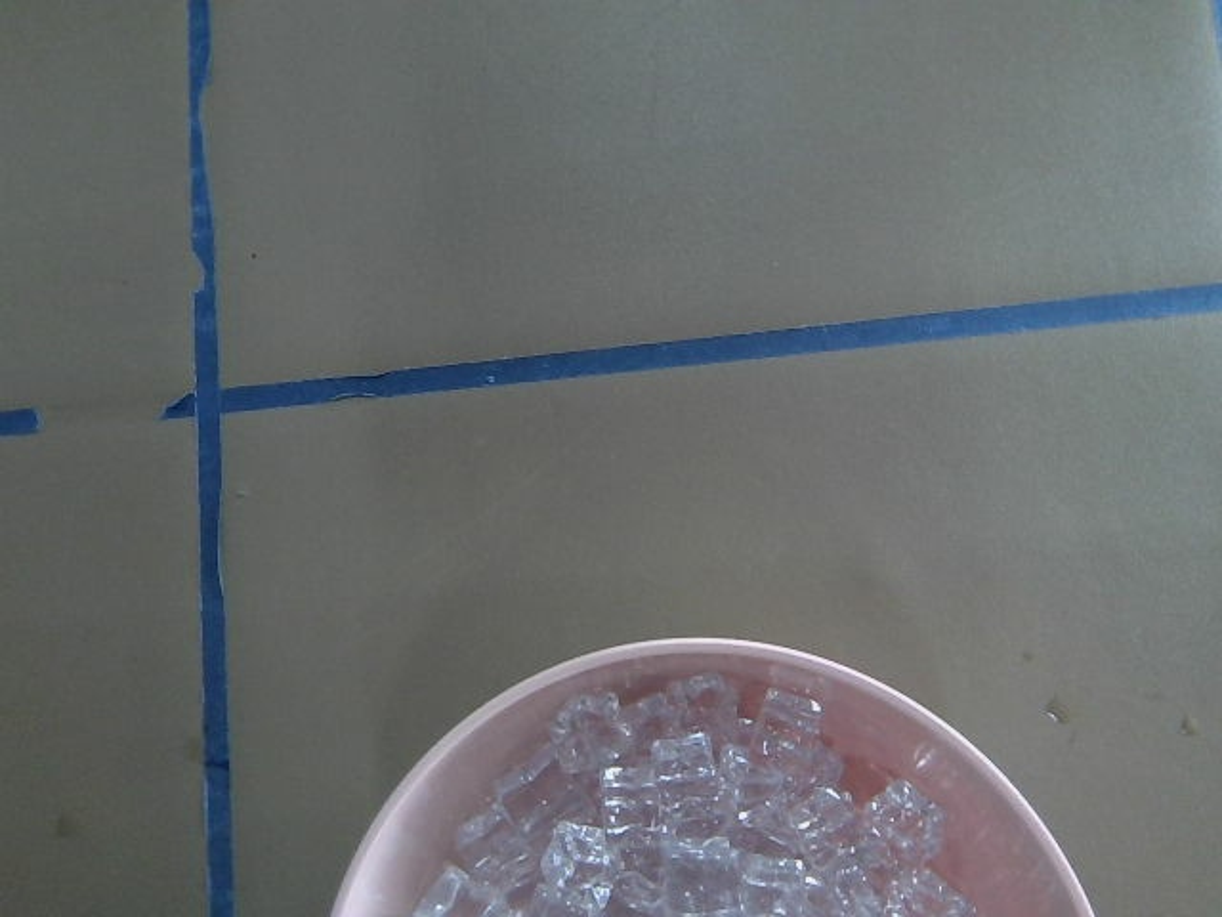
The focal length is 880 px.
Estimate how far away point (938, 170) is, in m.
0.337
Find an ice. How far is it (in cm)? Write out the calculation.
Position in the image: (592, 736)
Endpoints: (554, 744), (623, 721)
Size in the image = √((623 − 554)² + (744 − 721)²) = 73 px
Physical size ≈ 2.3 cm
Depth = focal length × physical size ÷ size in the image = 880 × 2.3 ÷ 73 = 27.7 cm
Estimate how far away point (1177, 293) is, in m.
0.325
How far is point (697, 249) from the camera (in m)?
0.342
